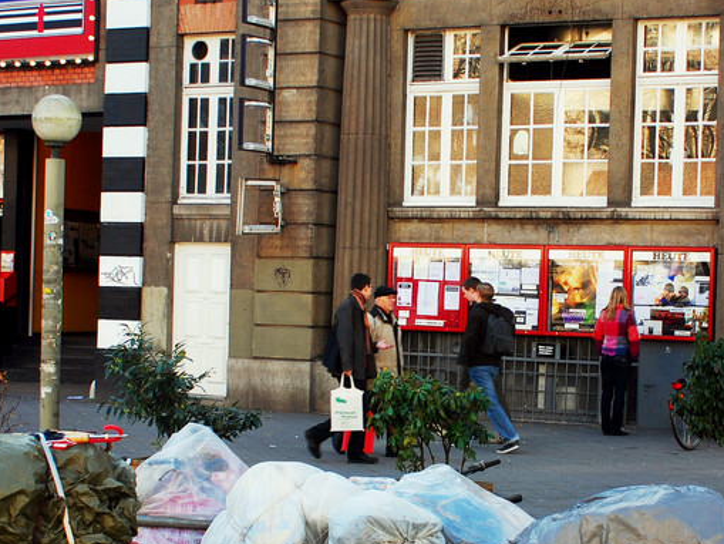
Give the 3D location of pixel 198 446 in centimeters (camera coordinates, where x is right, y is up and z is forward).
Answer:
(-107, -114, 912)

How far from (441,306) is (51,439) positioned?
12.1 metres

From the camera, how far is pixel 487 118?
18908 mm

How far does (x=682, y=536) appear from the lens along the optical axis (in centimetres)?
634

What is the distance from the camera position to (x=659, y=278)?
1750 centimetres

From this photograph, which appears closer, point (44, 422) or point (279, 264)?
point (44, 422)

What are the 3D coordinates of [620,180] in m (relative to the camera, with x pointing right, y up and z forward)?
(3.41, 1.21, 18.11)

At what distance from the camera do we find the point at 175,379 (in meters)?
11.1

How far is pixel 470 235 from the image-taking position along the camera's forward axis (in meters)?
18.8

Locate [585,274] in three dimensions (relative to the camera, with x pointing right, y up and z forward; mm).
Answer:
(2932, -24, 18043)

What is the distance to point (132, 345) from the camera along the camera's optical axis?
11741 millimetres

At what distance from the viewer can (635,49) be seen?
59.2 ft

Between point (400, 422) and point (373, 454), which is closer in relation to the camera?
point (400, 422)

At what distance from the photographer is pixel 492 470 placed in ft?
43.6

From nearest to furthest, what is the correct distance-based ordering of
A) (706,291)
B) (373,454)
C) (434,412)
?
(434,412)
(373,454)
(706,291)

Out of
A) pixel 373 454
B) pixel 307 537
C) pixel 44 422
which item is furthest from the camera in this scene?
pixel 373 454

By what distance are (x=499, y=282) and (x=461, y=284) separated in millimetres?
659

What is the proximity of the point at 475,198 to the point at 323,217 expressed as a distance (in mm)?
2140

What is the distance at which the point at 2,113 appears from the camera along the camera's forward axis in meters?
22.7

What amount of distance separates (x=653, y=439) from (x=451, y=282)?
12.6ft

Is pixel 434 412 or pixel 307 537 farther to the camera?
pixel 434 412

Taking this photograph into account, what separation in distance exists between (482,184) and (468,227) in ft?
2.08

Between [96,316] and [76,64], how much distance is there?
616 cm
